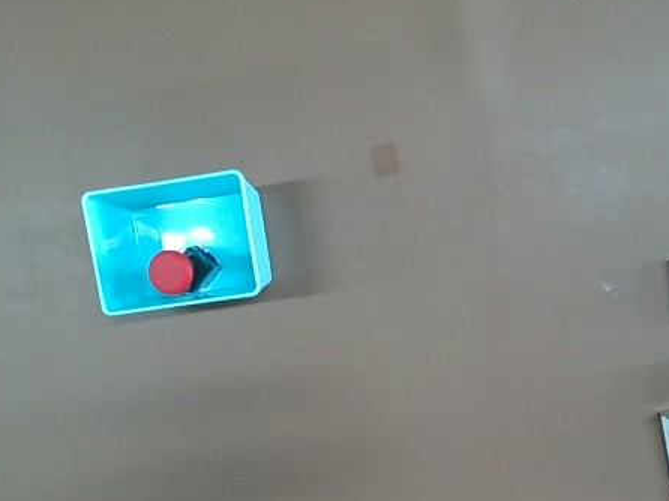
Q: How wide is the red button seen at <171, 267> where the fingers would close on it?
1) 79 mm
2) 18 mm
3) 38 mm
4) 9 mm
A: 3
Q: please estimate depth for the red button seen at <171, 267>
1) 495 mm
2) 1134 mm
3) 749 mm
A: 1
